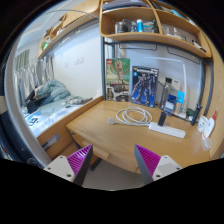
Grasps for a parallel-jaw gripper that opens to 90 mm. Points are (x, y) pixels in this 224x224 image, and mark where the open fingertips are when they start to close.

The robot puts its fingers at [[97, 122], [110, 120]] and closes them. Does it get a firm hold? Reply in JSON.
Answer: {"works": false, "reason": "slips"}

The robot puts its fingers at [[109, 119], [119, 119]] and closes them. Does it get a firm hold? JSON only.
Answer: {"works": false, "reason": "misses"}

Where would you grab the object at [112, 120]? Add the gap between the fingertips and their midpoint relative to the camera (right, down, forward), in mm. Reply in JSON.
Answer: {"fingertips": [[105, 123], [116, 122]], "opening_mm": 61, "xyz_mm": [-5, 60, 482]}

